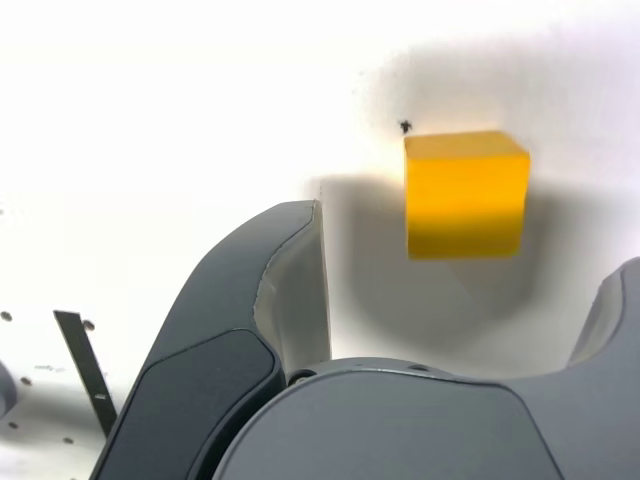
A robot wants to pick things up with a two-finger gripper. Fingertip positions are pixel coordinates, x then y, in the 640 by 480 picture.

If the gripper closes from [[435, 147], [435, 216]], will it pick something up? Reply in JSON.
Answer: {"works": false, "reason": "too_narrow"}

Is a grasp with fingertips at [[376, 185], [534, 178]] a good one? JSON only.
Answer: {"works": true}

